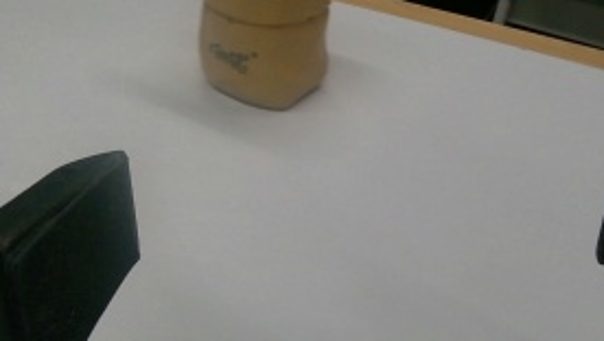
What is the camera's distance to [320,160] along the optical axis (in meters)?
0.264

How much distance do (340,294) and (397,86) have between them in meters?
0.179

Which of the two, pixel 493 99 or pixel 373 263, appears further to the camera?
pixel 493 99

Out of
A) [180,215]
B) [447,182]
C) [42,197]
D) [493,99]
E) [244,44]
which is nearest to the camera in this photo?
[42,197]

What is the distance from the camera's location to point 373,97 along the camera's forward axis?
31.7 centimetres

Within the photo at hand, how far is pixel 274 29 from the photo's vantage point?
0.265m

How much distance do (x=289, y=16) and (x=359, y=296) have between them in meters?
0.155

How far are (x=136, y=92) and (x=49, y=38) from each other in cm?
11.8

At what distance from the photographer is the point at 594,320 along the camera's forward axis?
0.618 feet

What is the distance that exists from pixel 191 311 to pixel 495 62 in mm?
294

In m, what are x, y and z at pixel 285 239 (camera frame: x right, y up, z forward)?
(-0.007, -0.031, 0.220)

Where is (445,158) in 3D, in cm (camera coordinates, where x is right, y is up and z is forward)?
(8.2, 0.7, 26.7)

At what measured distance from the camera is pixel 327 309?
19.3 centimetres

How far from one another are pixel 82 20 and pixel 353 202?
30.2 cm

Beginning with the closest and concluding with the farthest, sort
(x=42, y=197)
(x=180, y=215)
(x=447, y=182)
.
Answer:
(x=42, y=197), (x=180, y=215), (x=447, y=182)

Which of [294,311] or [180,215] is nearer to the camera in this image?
[294,311]

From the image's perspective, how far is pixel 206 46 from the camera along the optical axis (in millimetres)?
298

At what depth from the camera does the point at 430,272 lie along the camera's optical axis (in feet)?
0.677

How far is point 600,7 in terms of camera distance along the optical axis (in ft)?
4.619

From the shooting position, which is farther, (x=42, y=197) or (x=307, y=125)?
(x=307, y=125)

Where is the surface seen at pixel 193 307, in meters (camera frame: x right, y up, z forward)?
(-0.043, -0.054, 0.193)

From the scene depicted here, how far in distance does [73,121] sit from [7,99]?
0.054 m

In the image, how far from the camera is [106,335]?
18.4cm
